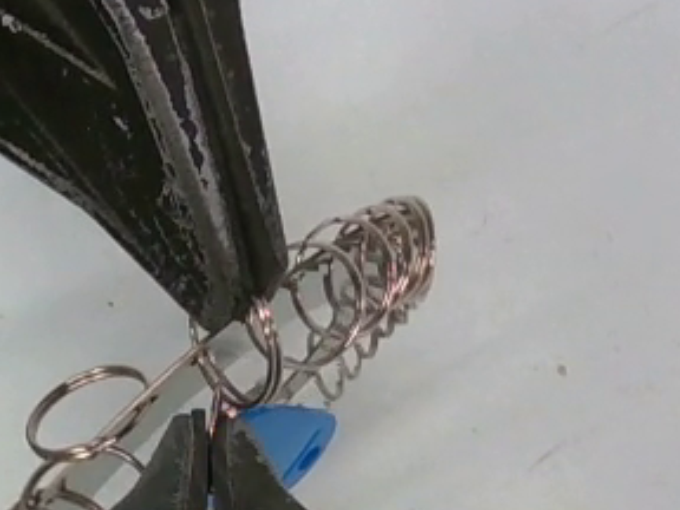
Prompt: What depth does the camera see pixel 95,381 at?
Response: 32.5 centimetres

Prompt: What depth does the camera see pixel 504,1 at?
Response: 45.7 centimetres

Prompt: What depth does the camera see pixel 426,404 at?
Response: 35.2 centimetres

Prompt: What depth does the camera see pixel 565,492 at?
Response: 34.8 centimetres

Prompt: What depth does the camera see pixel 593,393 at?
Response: 37.1 centimetres

